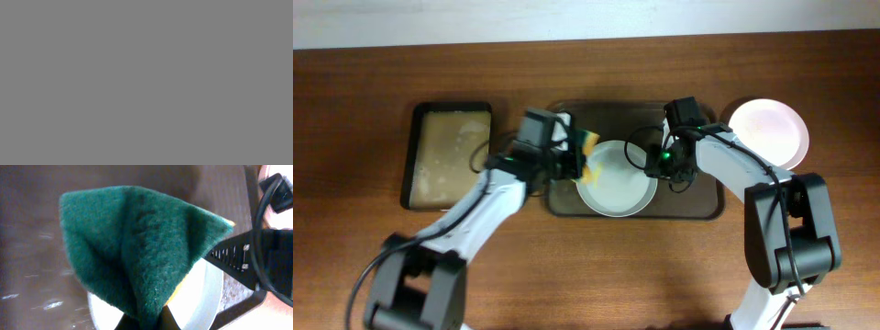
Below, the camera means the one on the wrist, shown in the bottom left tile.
Prompt: Can you tell me which is farther away, the spot at <35, 263> or the plate @ <201, 301>?
Response: plate @ <201, 301>

Prompt: What's the range from the camera to the spot at <21, 305>? Report lengths in inches.
Response: 5.6

Prompt: Tell me if the spot at <193, 247> is nearer to the camera than 8.1 inches. Write 1 for yes and 0 for no.
Response: 1

